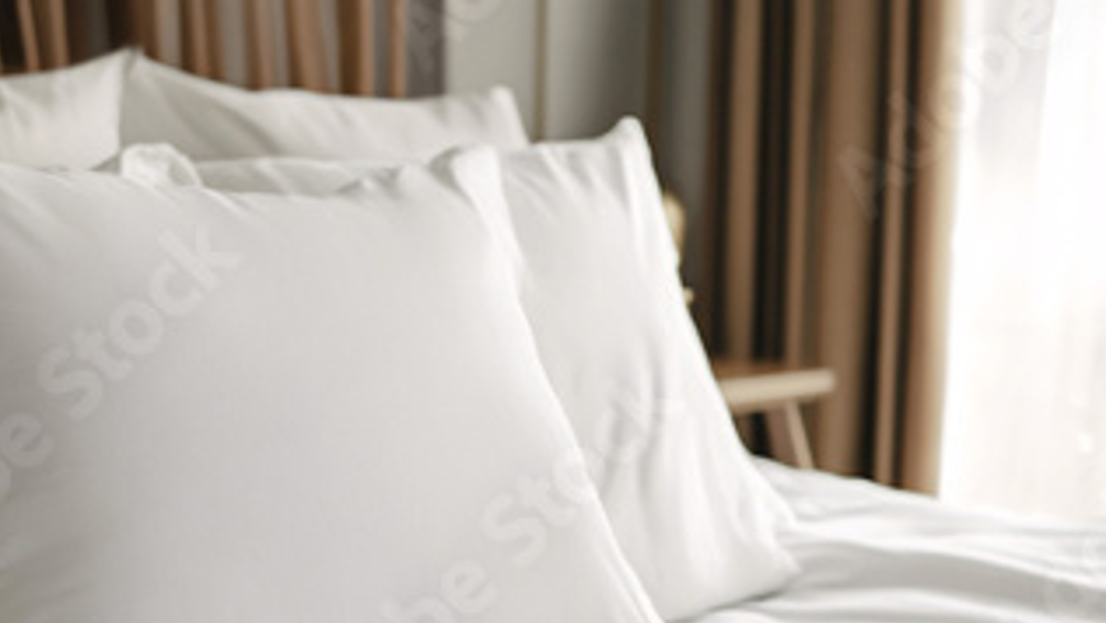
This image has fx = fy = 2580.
Please determine whether the white pillow at (218, 477) is closer to the camera than the stacked pillow at (617, 358). Yes or no?

Yes

Depth of the spot at pixel (596, 411) from the viewer in metres?

1.69

What's the camera's distance to the spot at pixel (187, 421) in metres?

1.32

What's the 3D distance the white pillow at (218, 477) to the stacked pillow at (617, 358) in metres?

0.46

Give an estimate of the distance between the spot at pixel (229, 526) and the spot at pixel (187, 421). Measure in metres.

0.06

Determine the distance from the spot at pixel (610, 253) to the spot at pixel (596, 411). Measure in metres.

0.12

How far is the spot at pixel (229, 526) from where the picture was taken in metres?

1.32

Camera distance of the spot at pixel (610, 253) in metres?

1.74

